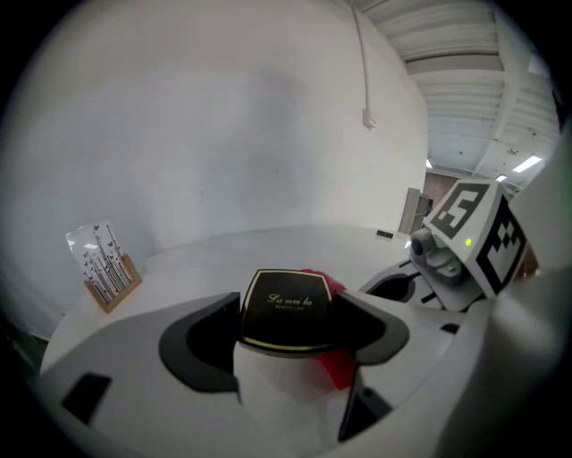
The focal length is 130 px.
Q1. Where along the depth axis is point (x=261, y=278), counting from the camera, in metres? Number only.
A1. 0.11

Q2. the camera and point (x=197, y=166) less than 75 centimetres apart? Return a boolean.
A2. true

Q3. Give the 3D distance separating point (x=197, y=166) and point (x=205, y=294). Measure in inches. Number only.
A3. 13

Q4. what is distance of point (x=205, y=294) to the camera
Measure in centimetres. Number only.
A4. 21

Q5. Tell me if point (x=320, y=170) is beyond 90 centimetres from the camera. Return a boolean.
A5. false

